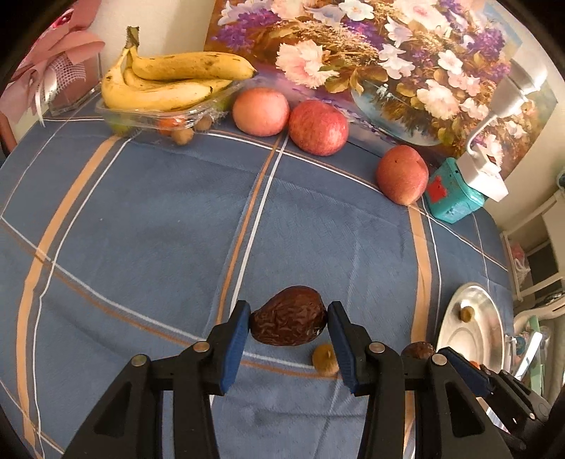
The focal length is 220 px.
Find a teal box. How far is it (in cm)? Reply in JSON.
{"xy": [450, 198], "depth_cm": 25.1}
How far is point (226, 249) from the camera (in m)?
0.182
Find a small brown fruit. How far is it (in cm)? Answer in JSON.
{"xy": [293, 317], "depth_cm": 10.2}
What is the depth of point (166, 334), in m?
0.141
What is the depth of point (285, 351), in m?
0.161
